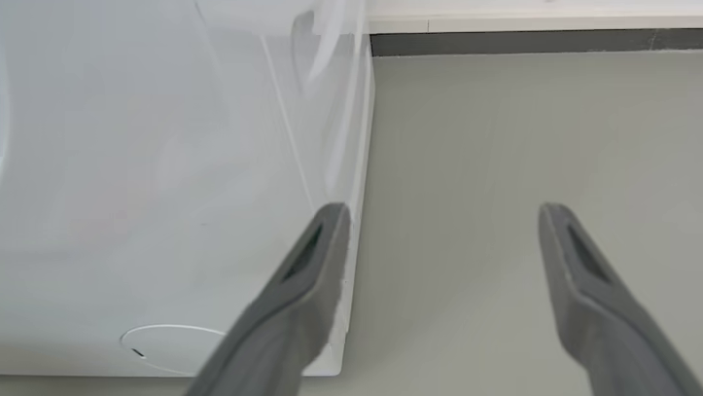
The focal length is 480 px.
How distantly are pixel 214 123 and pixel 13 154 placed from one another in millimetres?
106

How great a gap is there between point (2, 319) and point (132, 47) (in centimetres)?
31.0

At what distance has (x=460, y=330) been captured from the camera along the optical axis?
50.1 cm

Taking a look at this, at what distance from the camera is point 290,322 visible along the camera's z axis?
83 mm

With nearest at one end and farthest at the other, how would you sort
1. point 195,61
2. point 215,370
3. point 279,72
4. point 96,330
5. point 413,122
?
1. point 215,370
2. point 195,61
3. point 279,72
4. point 96,330
5. point 413,122

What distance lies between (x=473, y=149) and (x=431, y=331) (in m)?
0.290

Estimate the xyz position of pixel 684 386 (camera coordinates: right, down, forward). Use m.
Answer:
(0.047, 0.027, 0.061)

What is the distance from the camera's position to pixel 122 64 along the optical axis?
211mm

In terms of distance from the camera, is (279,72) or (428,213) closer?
(279,72)

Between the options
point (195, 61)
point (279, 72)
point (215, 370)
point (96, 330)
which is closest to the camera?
point (215, 370)

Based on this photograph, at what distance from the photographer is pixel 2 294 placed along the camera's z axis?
0.373m

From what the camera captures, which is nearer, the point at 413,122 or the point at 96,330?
the point at 96,330

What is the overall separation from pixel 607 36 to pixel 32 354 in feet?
2.887

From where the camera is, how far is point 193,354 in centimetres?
43.8

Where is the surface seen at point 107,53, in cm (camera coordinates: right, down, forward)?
(-9.7, -5.8, 20.7)

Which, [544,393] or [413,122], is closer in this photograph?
[544,393]

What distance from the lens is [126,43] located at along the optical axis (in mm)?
204

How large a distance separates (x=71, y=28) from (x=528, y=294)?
471 millimetres

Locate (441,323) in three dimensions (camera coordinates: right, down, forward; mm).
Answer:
(97, 136, 509)

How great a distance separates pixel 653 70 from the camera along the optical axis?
739mm

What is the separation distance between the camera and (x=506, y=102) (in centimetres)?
73.9

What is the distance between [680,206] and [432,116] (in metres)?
0.378

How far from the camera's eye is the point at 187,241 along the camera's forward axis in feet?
1.003
